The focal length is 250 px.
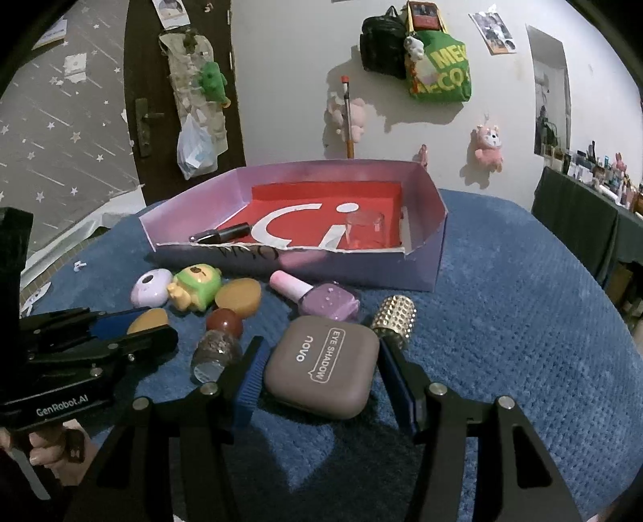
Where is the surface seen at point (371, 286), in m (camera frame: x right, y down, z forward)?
(0.039, 0.007, 0.196)

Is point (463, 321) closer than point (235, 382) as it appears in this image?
No

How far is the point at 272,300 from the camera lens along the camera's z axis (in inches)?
7.71

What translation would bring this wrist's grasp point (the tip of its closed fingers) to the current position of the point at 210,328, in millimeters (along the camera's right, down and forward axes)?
(-73, -5, 17)

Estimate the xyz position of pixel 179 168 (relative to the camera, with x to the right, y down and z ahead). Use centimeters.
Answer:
(-63.9, -49.6, 89.3)

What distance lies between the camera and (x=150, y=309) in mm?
155

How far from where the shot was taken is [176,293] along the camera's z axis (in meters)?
0.168

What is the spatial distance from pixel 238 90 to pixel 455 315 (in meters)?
1.628

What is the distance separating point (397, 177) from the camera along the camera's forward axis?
1.091 feet

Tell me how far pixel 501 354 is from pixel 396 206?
0.253 m

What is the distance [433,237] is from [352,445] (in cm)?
13.8

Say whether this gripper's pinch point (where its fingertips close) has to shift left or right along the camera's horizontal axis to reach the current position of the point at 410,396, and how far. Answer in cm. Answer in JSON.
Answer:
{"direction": "right", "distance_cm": 2.8}

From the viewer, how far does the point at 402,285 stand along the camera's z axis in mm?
187

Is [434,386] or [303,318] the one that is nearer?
[434,386]

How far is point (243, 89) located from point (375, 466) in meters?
1.665

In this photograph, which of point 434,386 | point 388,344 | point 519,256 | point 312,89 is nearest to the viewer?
point 434,386

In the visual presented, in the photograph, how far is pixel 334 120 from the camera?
1063mm

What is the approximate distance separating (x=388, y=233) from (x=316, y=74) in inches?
49.84

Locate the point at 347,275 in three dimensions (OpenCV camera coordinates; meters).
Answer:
(0.019, -0.003, 0.192)

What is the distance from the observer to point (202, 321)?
0.181 m

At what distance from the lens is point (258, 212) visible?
369 millimetres

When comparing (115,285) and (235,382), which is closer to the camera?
(235,382)

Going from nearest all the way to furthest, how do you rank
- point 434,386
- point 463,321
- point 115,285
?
1. point 434,386
2. point 463,321
3. point 115,285

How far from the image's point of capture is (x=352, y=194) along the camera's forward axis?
362mm

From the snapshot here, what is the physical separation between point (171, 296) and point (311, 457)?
0.155 meters

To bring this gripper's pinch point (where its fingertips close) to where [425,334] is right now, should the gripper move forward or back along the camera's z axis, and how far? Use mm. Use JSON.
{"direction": "forward", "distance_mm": 23}

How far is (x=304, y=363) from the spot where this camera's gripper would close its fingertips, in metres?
0.028
